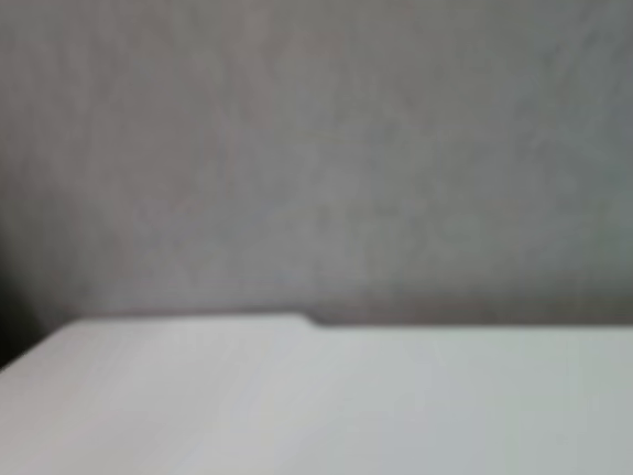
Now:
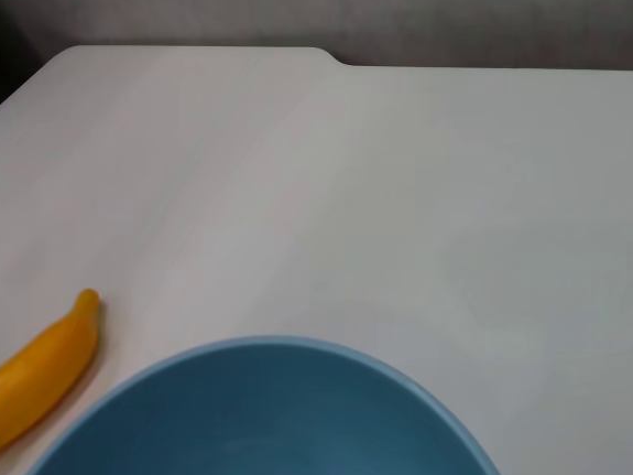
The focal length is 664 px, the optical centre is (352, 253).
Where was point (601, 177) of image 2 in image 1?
[539, 423]
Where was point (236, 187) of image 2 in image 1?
[213, 439]
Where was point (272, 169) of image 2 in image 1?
[249, 421]
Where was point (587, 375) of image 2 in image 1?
out of view
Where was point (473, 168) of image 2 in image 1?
[429, 416]
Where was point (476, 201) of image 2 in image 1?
[431, 445]
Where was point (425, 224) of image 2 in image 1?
[386, 467]
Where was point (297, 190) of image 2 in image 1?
[271, 439]
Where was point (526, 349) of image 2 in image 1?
out of view
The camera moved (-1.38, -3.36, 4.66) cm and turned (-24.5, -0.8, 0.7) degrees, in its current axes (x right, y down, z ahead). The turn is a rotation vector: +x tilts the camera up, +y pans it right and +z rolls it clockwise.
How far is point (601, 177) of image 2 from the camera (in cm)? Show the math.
In image 1: (539, 423)
Lens distortion: small
With the camera's turn undone = (539, 423) rotated by (24.5, 0.8, -0.7) degrees = (547, 132)
Shift in x = 547 - 601 = -54 px
Pixels from centre = 547 - 352 = 195 px
Depth = (focal length * move right - pixels from centre * move ahead) / shift = (664 * (-1.38) - 195 * 4.66) / (-54) = (-916.32 - 908.7) / (-54) = -1825.02 / (-54) = 33.8 cm
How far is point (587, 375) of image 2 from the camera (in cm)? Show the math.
In image 1: out of view, so can't triangulate
Estimated depth ≈ 27.2 cm
